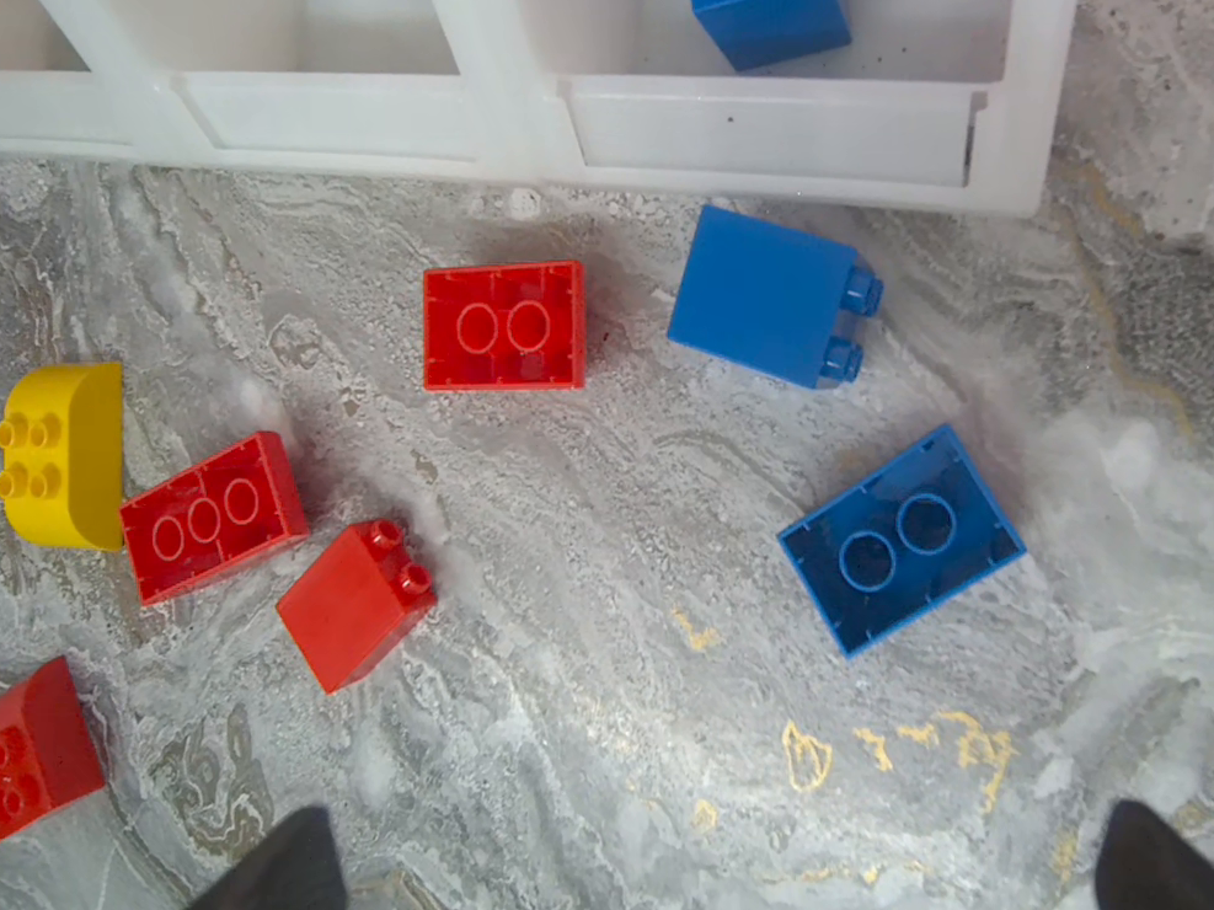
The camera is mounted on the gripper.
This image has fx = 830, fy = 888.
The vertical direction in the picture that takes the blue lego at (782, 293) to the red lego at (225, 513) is down.
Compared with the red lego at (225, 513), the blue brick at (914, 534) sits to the right in the photo.
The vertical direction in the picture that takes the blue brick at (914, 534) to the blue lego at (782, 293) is up.
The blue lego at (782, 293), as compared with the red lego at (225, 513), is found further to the right in the image.
